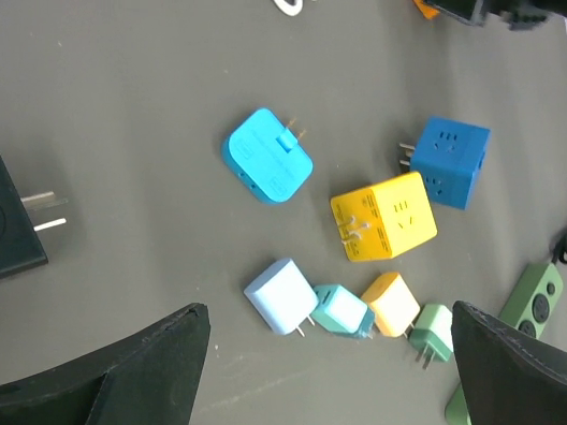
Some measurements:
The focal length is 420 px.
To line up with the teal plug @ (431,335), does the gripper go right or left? right
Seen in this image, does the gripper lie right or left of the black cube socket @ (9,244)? right
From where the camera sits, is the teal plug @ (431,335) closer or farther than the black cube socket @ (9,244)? farther
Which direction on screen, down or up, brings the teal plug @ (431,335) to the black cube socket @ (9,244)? up
